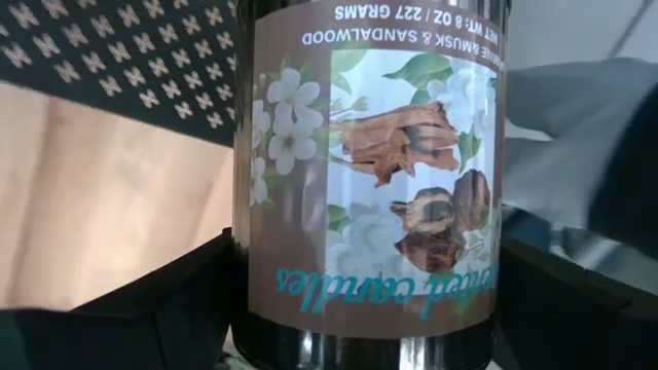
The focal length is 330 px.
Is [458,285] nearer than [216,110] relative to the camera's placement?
Yes

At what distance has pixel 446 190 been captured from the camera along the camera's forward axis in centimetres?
7.0

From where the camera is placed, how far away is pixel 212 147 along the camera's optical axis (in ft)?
1.042

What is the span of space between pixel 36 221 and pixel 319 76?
0.331 meters

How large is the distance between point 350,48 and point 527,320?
0.075 meters

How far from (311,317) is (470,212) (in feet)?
0.136

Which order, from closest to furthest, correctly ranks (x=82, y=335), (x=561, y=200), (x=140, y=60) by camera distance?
(x=82, y=335), (x=140, y=60), (x=561, y=200)

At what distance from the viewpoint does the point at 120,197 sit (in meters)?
0.302

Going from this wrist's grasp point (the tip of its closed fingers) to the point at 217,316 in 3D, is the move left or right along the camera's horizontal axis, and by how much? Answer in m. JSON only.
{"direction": "left", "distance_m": 0.039}

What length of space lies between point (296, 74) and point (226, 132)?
0.401 ft

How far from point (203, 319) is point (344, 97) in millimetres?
59

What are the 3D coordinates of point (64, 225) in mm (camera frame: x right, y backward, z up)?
(-237, -292, -33)

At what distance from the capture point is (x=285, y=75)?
0.072 m

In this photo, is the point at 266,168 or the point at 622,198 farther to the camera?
the point at 622,198

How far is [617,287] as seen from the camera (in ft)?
0.216

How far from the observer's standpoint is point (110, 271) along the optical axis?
32.8 cm

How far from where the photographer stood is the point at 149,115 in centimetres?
16.3

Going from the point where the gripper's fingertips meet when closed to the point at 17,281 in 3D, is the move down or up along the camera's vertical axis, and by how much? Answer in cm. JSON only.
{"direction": "down", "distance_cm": 6.4}

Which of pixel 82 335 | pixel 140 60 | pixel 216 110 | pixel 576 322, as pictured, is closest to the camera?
pixel 82 335

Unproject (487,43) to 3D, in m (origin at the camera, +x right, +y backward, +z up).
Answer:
(0.036, -0.076, 0.033)

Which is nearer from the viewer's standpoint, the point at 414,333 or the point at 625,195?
the point at 414,333

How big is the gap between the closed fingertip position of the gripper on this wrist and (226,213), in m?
0.275

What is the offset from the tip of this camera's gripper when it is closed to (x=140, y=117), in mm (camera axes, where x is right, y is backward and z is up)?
(-103, -52, 54)

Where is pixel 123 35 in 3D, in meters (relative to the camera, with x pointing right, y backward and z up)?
(-0.092, -0.145, 0.068)

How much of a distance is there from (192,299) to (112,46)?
0.433ft

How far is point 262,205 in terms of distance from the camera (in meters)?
0.076

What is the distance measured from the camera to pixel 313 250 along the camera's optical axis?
0.069m
